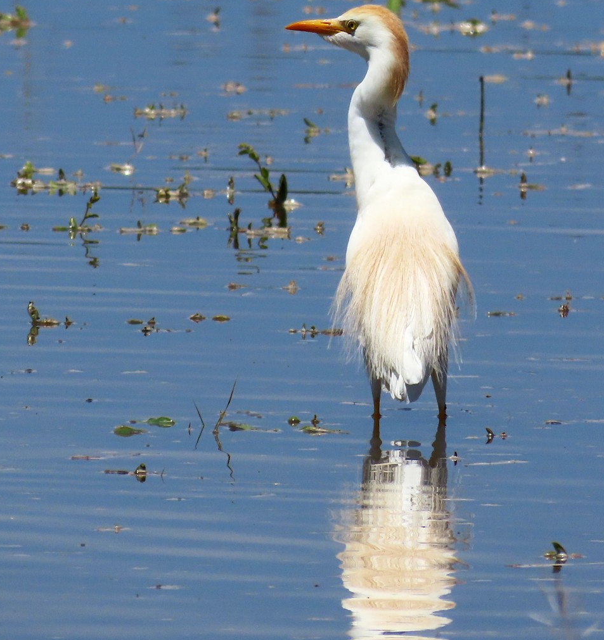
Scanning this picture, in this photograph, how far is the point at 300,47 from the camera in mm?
20968

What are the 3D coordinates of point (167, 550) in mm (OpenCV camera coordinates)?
(-479, 819, 5476)

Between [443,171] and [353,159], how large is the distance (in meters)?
5.09

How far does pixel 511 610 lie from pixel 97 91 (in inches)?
476

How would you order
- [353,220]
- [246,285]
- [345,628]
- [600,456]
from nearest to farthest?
1. [345,628]
2. [600,456]
3. [246,285]
4. [353,220]

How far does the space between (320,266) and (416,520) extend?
14.6ft

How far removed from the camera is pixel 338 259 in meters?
10.4

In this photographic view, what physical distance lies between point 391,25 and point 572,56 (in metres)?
12.5

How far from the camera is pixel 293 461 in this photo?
6578 mm

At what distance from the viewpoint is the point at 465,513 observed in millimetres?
6046

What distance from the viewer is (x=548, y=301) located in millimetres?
9511

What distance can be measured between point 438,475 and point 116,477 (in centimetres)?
137

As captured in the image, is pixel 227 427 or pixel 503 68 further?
pixel 503 68

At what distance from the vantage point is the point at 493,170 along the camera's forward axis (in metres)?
13.3

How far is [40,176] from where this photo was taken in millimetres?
12448

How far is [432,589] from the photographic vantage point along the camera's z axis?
203 inches

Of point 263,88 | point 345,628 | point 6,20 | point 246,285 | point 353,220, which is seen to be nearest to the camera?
point 345,628

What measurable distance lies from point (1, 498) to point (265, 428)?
1.47 meters

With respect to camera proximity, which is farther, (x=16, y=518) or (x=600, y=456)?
(x=600, y=456)

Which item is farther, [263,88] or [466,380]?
[263,88]

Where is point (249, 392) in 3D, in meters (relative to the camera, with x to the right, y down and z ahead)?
(-0.26, 0.36, 7.56)

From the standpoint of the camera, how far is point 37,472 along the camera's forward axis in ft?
20.5

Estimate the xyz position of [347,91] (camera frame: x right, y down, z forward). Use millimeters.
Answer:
(508, -2548, 17207)
